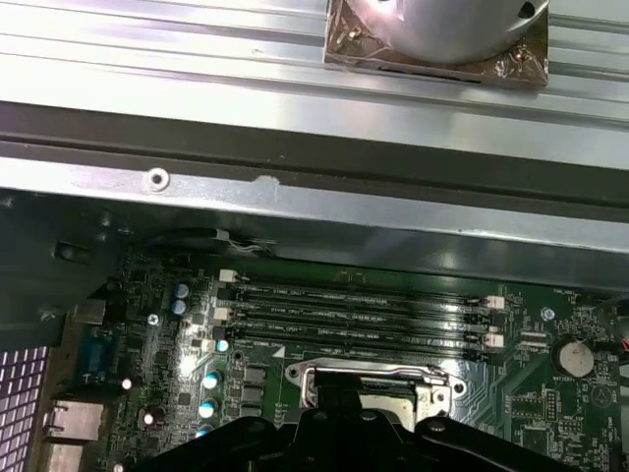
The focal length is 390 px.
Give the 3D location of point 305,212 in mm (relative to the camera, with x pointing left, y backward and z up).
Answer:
(2, -82, 6)

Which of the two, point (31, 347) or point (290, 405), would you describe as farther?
point (290, 405)

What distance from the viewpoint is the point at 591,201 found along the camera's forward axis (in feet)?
0.28

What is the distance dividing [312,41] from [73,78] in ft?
0.55

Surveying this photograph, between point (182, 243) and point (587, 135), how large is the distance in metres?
0.29

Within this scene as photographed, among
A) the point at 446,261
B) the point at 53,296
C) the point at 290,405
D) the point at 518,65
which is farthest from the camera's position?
the point at 518,65

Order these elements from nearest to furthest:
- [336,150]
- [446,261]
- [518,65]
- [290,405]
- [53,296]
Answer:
[336,150]
[53,296]
[446,261]
[290,405]
[518,65]

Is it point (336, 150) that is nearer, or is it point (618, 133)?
point (336, 150)

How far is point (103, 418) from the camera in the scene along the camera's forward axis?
0.19 meters

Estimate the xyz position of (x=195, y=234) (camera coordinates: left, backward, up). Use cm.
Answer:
(5.4, -17.7, 0.3)

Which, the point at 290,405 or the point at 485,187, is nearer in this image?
the point at 485,187

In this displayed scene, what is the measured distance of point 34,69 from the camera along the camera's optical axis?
0.859 ft

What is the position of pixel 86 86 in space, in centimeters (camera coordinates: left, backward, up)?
(15.2, -26.0, 10.5)

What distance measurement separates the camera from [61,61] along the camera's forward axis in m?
0.26

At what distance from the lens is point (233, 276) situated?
21.2 cm

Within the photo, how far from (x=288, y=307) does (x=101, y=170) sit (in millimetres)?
157

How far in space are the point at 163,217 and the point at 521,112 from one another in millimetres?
258

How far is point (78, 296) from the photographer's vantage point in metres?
0.17

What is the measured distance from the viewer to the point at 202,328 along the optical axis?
0.22m

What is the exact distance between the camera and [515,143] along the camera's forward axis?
27.6cm

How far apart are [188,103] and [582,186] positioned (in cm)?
24.6

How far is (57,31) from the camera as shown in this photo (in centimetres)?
27.0

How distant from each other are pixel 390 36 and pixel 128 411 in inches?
11.37
